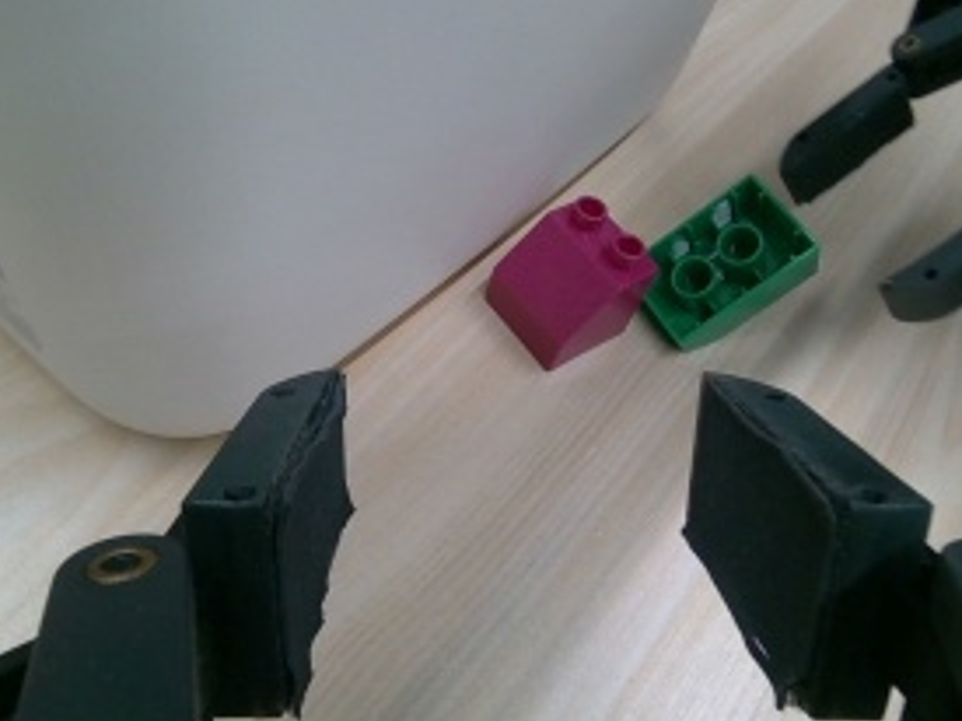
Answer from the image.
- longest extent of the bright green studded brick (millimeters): 52
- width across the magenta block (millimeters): 41
